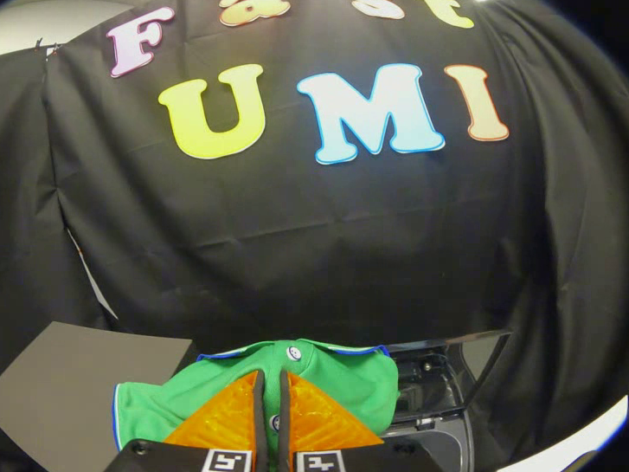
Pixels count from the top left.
1. Pick the farther one: the washing machine at (x=441, y=424) or the black cloth wall at (x=272, y=232). Answer in JSON.
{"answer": "black cloth wall"}
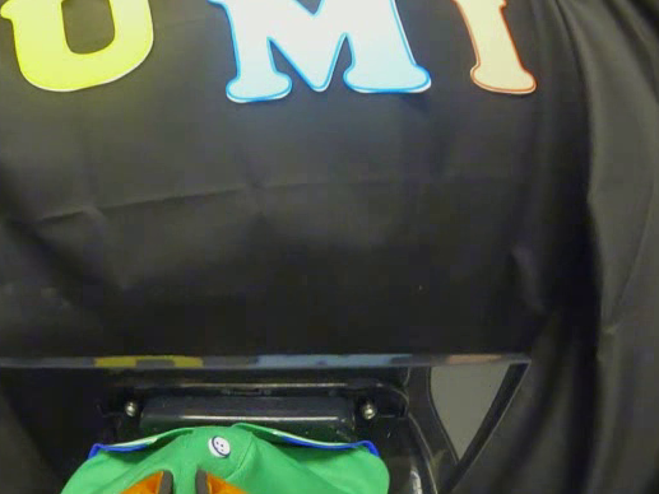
2. Pick the farther one: the surface at (x=403, y=162) or the garment at (x=287, y=480). Answer in JSON.
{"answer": "surface at (x=403, y=162)"}
